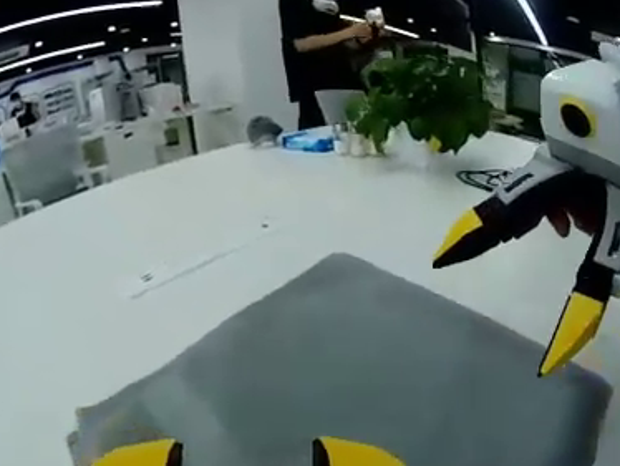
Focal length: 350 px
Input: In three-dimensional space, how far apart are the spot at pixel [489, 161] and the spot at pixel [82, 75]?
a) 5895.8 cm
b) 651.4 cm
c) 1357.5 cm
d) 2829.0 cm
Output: b
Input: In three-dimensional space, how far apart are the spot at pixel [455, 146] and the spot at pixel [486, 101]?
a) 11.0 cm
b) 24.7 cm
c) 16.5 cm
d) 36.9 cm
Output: c
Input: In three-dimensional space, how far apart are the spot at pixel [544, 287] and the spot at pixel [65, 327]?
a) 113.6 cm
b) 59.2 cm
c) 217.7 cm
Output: b
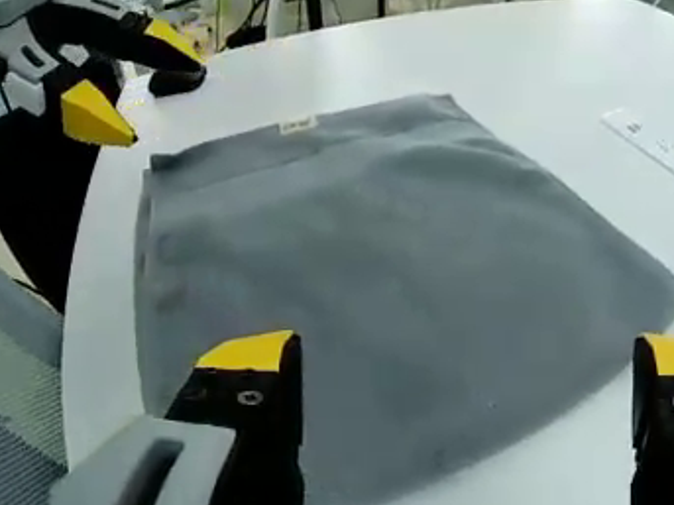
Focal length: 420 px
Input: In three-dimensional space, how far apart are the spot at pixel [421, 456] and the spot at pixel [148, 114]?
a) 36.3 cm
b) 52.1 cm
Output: b
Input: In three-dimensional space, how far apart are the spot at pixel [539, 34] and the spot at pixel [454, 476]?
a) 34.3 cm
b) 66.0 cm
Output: b
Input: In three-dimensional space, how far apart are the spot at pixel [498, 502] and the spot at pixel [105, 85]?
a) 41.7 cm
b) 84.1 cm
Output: b
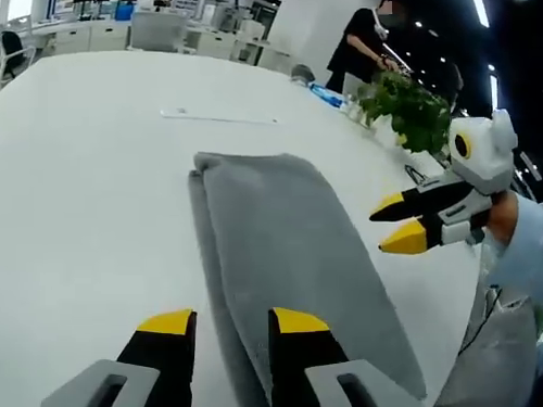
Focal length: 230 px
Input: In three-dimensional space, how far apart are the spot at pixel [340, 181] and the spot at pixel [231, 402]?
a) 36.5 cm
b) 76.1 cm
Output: a
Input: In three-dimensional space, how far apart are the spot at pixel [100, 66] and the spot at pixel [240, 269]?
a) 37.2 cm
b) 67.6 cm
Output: b
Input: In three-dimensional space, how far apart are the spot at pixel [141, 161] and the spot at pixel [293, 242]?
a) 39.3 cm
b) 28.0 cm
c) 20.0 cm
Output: c
